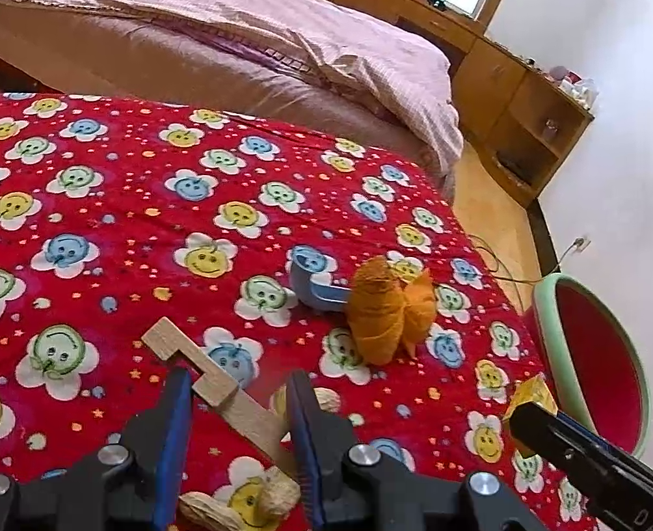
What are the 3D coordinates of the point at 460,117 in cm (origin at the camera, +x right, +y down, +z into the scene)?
(109.2, -114.3, 288.5)

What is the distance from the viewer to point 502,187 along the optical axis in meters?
2.512

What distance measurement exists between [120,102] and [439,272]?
1.105ft

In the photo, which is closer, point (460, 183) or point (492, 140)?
point (460, 183)

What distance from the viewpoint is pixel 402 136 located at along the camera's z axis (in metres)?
0.881

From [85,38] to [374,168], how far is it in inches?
40.90

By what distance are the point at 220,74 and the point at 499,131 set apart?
2.370 meters

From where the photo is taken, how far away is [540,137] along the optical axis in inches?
90.61

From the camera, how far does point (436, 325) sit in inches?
11.44

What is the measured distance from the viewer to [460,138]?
0.924 metres

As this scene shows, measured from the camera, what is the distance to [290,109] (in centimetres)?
89.1

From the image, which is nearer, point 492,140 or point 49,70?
point 49,70

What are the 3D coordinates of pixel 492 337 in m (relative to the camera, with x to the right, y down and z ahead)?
(0.140, 0.057, 0.309)

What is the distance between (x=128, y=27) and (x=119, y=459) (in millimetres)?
1173

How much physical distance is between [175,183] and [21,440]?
20.9cm

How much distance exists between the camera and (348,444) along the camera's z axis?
0.273 ft

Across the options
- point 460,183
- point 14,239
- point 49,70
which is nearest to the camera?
point 14,239

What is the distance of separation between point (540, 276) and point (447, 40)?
195.0 cm

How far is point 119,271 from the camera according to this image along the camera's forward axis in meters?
0.205

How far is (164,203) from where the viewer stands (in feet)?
0.847

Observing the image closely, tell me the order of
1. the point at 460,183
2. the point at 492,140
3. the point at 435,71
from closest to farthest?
1. the point at 435,71
2. the point at 460,183
3. the point at 492,140

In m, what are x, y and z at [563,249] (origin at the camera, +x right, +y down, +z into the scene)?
(1.230, -0.088, 1.792)

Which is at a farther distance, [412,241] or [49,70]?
[49,70]
